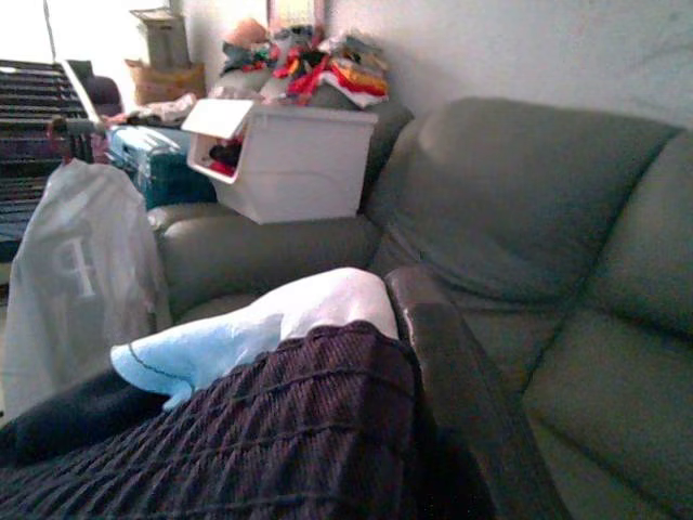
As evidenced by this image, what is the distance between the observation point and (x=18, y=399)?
2.273 feet

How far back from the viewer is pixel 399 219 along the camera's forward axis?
3.470 ft

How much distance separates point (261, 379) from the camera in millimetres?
74

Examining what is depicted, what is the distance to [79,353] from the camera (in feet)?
2.52

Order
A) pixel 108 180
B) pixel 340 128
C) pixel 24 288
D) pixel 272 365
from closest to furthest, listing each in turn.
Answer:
pixel 272 365 → pixel 24 288 → pixel 108 180 → pixel 340 128

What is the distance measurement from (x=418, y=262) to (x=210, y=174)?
1.856 ft

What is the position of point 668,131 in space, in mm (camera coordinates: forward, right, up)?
(783, 587, 233)

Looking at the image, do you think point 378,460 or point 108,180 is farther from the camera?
point 108,180

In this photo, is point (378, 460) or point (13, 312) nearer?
point (378, 460)

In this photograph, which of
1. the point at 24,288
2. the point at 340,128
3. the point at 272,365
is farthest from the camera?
the point at 340,128

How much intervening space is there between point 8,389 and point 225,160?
68.8cm

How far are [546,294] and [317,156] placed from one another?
604mm

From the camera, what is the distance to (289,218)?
3.558 feet

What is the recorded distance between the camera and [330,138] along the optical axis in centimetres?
106.4

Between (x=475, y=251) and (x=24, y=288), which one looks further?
(x=475, y=251)

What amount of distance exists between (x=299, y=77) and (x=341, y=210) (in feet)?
2.15

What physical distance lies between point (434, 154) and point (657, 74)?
47.2 centimetres

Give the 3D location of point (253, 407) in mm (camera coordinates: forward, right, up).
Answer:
(73, -16, -25)

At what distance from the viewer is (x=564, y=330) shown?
2.716 feet

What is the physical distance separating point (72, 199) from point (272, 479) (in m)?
0.85

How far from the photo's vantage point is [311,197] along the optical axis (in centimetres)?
109.8

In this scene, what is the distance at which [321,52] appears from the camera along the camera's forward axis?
150.3 centimetres

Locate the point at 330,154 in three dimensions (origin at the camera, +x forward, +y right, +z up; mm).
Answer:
(1083, -41, 261)
